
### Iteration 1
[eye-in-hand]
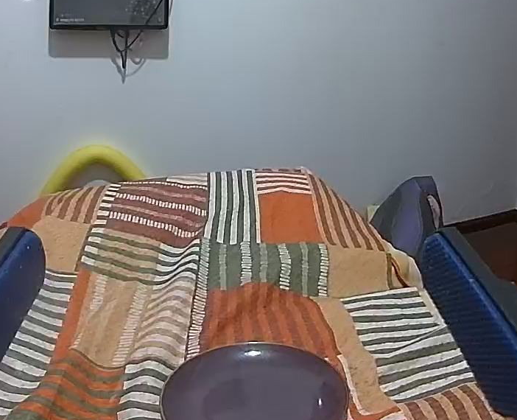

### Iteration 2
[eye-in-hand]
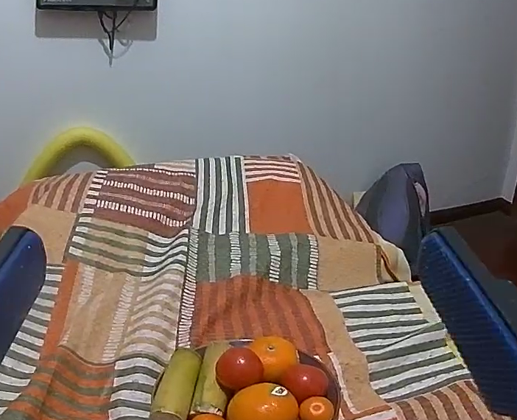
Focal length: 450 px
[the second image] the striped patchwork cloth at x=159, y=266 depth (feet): 2.3
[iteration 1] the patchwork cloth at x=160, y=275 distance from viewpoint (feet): 2.3
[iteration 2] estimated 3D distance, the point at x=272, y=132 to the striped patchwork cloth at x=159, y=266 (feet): 3.6
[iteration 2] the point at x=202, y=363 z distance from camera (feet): 1.6
